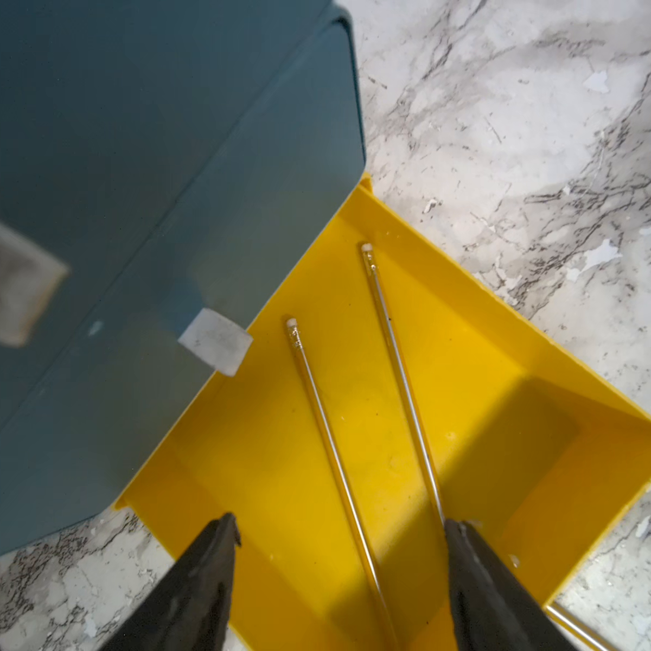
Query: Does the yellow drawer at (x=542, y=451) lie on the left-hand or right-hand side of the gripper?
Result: right
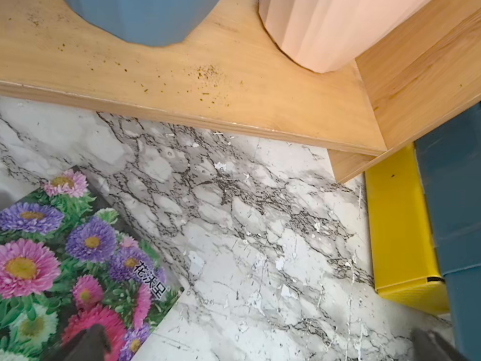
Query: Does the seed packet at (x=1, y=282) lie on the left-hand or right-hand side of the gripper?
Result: left
